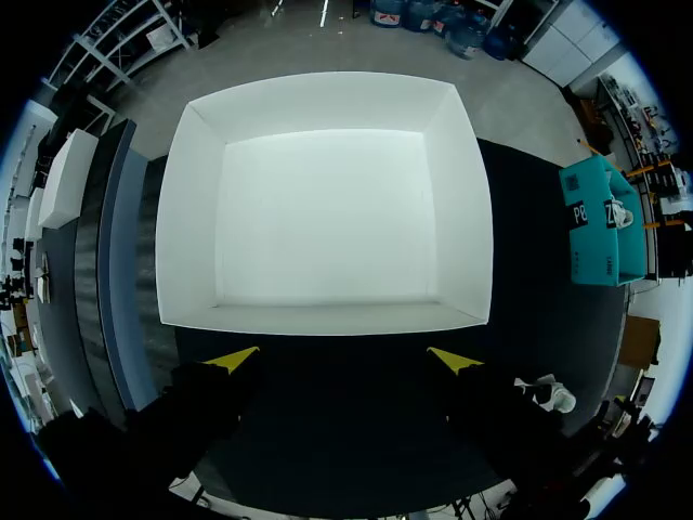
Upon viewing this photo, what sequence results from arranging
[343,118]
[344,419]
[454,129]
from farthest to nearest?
[344,419] > [343,118] > [454,129]

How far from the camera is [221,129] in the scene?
295 mm

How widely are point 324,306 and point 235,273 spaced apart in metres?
0.15

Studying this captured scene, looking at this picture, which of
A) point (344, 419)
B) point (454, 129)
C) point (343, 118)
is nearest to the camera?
point (454, 129)

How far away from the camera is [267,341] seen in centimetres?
34.7

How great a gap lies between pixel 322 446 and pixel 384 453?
0.425 feet

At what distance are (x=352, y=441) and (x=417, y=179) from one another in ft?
1.62

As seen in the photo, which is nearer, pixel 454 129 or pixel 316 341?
pixel 454 129

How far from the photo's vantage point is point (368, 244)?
347 mm

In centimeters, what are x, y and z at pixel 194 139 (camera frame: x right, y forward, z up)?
(-22.3, 24.7, 18.8)

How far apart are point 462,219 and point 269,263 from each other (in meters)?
0.29

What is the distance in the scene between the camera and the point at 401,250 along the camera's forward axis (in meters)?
0.35

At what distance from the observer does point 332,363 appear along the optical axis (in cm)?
34.7

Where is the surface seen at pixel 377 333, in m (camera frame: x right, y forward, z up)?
(0.031, 0.209, -0.064)

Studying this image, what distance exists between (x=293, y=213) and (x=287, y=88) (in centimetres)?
19.4

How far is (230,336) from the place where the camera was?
34.6cm

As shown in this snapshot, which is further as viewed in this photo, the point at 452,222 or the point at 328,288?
the point at 328,288

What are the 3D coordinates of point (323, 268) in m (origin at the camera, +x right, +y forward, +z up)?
(-0.032, 0.346, -0.004)

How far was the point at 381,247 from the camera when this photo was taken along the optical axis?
0.35 m

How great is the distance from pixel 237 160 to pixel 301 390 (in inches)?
16.39

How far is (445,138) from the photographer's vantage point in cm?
27.0

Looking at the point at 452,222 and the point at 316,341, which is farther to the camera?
the point at 316,341

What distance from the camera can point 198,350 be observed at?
34.5cm
